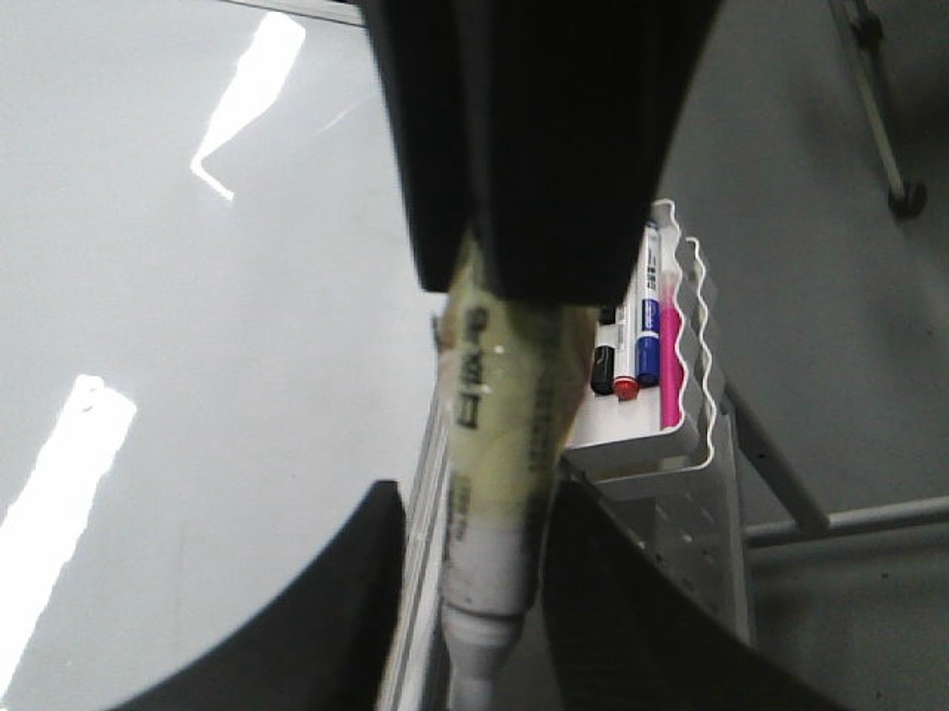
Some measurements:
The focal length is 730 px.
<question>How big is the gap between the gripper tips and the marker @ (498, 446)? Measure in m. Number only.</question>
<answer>0.02</answer>
